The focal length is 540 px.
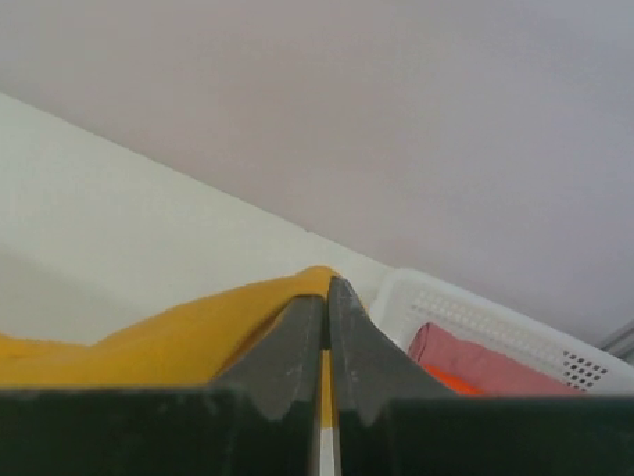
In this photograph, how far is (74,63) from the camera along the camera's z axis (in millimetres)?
686

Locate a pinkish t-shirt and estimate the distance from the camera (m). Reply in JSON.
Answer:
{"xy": [482, 360], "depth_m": 0.634}

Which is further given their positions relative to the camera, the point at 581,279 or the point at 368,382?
the point at 581,279

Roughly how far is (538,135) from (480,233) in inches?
6.35

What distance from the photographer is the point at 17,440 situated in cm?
3.2

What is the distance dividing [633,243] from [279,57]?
17.54 inches

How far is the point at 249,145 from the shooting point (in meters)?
0.687

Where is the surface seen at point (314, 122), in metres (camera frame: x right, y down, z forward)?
(-0.003, -0.134, 0.628)

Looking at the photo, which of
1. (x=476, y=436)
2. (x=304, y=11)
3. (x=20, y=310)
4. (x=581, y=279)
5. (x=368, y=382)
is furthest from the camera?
(x=581, y=279)

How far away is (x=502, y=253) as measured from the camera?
677 millimetres

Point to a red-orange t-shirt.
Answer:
(451, 379)

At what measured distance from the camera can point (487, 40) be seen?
0.490 meters

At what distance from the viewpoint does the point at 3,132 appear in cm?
72.5

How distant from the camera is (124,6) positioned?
59.8 centimetres

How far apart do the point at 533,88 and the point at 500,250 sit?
9.12 inches

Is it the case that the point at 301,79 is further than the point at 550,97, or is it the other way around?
the point at 301,79

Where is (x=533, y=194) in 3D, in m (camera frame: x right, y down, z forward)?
(0.242, -0.048, 0.596)

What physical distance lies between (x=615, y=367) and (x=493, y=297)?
0.555 feet

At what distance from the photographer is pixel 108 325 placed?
2.002 ft
